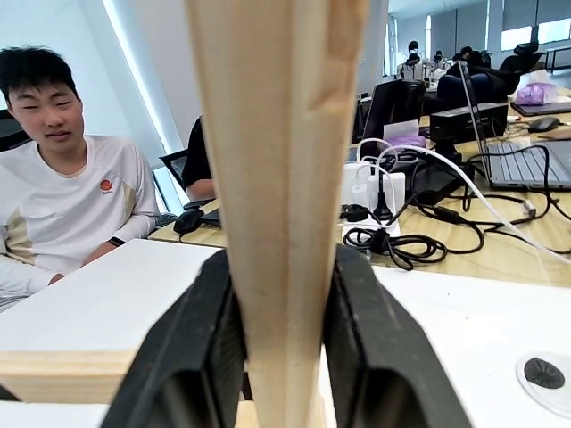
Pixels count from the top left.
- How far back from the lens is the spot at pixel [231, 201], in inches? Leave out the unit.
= 2.2
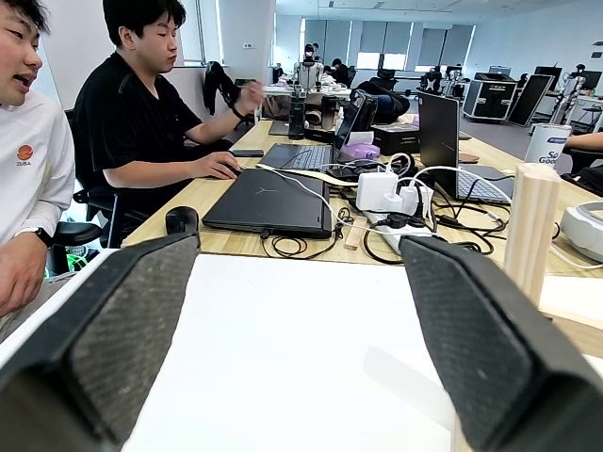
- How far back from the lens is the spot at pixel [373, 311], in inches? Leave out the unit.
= 15.7
